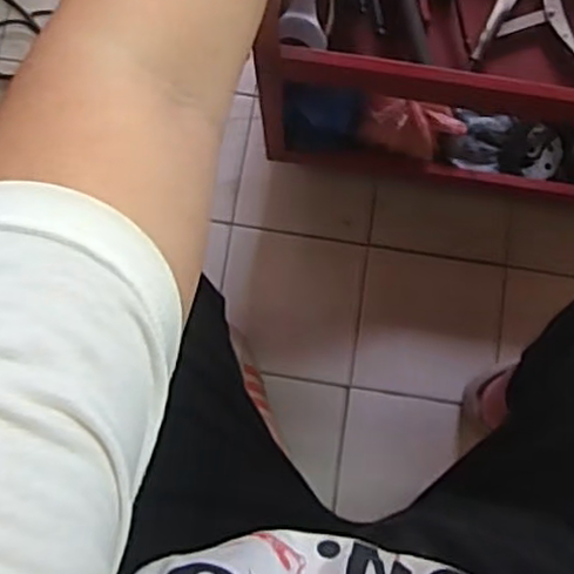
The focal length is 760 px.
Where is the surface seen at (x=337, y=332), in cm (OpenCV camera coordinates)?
(7.3, 6.0, 110.3)

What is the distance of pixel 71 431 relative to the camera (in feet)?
0.726

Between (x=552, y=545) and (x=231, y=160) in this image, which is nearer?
(x=552, y=545)

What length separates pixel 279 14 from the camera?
0.734 meters

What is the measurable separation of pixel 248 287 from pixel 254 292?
1.3cm

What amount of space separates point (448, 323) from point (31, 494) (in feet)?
3.124

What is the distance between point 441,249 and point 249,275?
0.933ft

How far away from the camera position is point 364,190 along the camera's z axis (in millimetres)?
1113

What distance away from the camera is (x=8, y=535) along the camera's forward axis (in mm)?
195

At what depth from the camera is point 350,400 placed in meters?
1.092

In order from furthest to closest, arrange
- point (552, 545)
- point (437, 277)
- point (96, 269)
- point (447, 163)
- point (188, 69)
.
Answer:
1. point (437, 277)
2. point (447, 163)
3. point (552, 545)
4. point (188, 69)
5. point (96, 269)

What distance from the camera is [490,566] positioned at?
1.472ft

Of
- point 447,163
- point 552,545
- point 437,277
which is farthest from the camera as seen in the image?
point 437,277

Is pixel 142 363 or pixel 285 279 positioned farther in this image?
pixel 285 279

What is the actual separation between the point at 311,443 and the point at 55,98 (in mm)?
869

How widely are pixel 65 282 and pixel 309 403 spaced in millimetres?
869

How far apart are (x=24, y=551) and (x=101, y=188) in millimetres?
111

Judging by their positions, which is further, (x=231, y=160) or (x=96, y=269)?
(x=231, y=160)

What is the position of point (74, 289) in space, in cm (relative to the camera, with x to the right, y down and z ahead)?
(-6.5, -0.1, 23.6)

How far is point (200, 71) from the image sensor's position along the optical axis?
11.95 inches

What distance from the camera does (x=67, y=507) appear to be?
21.5cm

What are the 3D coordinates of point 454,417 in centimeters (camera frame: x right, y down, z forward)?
(23.5, 17.5, 108.9)

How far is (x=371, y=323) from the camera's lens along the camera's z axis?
1109 millimetres
